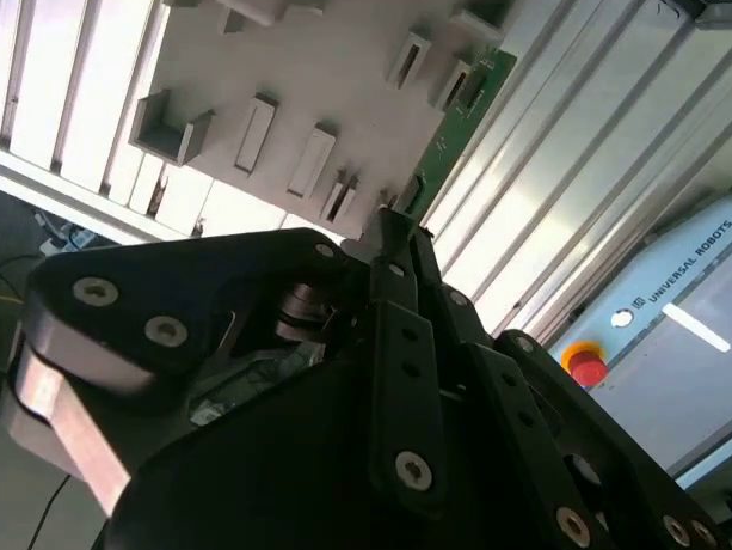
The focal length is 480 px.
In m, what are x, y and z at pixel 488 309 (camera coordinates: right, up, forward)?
(0.111, -0.031, 0.428)

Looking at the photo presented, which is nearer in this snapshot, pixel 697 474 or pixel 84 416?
pixel 84 416

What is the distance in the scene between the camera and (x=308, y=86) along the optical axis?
0.330 m

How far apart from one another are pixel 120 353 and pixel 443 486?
5.0cm

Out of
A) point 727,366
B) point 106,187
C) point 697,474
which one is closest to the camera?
point 106,187

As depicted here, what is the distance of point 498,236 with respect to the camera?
0.392 meters

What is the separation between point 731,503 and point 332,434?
256.6cm

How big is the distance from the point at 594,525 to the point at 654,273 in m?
0.355

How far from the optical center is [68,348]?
69 mm

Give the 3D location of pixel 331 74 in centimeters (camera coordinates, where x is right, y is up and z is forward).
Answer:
(-2.4, 13.9, 32.6)

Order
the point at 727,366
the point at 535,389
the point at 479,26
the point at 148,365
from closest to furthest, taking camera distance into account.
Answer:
the point at 148,365 < the point at 535,389 < the point at 479,26 < the point at 727,366

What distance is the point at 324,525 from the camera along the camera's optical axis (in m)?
0.061

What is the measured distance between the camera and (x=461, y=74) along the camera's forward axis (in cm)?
30.7

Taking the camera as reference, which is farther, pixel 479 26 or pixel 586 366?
pixel 586 366

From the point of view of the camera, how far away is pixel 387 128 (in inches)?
13.51

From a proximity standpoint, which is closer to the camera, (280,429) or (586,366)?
(280,429)

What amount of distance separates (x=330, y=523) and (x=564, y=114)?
13.80 inches

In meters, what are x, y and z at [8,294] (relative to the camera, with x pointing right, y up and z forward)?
(-1.063, -0.059, 1.399)

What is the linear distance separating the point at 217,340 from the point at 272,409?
1.20 inches

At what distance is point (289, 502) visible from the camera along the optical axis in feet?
0.202

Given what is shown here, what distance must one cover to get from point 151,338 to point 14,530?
1770 mm

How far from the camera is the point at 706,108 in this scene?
33.5cm

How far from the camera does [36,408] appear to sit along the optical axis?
0.255ft
